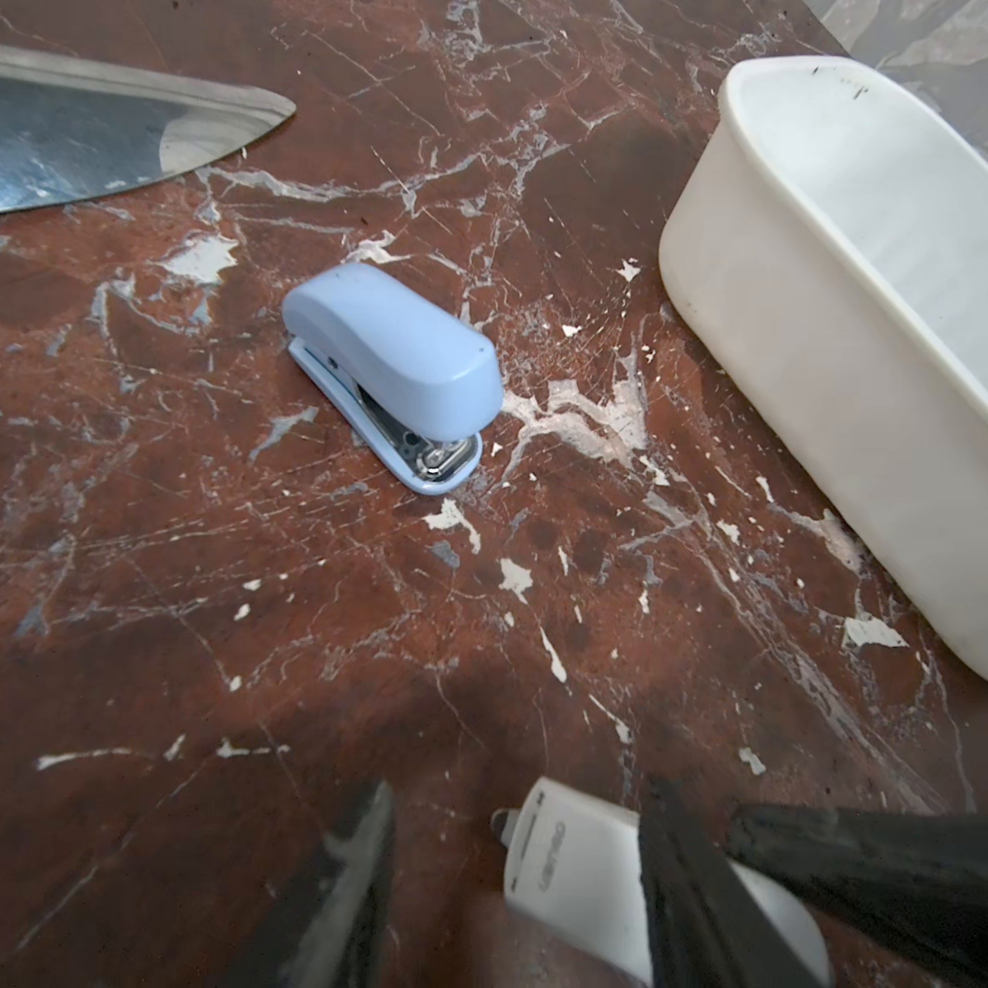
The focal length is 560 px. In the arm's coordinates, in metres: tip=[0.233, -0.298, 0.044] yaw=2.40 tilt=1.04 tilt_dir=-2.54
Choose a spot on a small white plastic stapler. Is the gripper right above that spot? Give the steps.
Small white plastic stapler: pixel (570, 882)
Going straight down, the gripper lands at: (452, 820)
Gap right in the image: about 0.017 m
Gap up in the image: about -0.010 m
Image right, in the arm's axes = (cos(yaw), sin(yaw)) = (cos(2.40), sin(2.40)) = (-0.737, 0.675)
Image up, in the arm's axes = (-sin(yaw), cos(yaw)) = (-0.675, -0.737)
Move = gap right * image right + gap up * image up = 0.017 * (-0.737, 0.675) + (-0.010) * (-0.675, -0.737) = (-0.006, 0.019) m
New position = tip + move = (0.233, -0.298) + (-0.006, 0.019) = (0.227, -0.279) m
Length of the move = sqrt((-0.006)^2 + 0.019^2) = 0.01992 m
Lined up (within 0.02 m)? 0.01992 < 0.02, so yes
